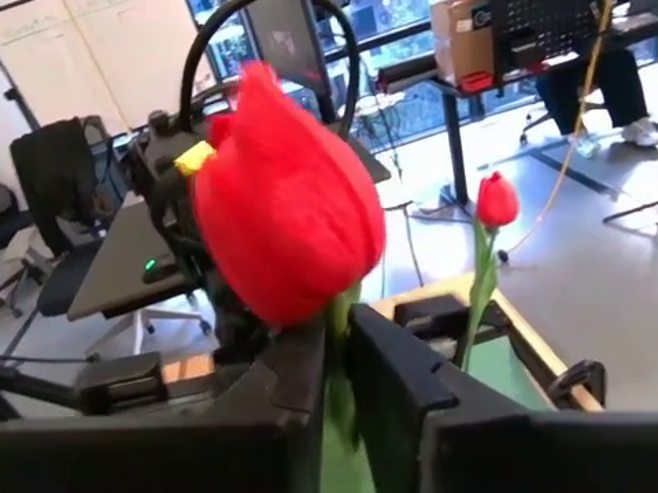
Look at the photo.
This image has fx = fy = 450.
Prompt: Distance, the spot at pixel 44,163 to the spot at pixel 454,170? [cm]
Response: 220 centimetres.

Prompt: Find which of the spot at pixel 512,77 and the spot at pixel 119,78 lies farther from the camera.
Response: The spot at pixel 119,78.

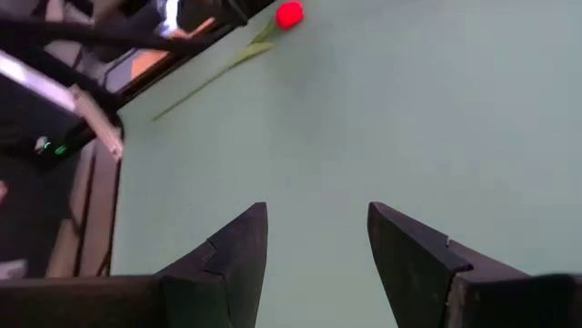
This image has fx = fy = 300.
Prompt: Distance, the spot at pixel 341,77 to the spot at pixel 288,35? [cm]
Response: 15 centimetres.

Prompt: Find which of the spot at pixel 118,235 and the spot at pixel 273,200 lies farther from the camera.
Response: The spot at pixel 118,235.

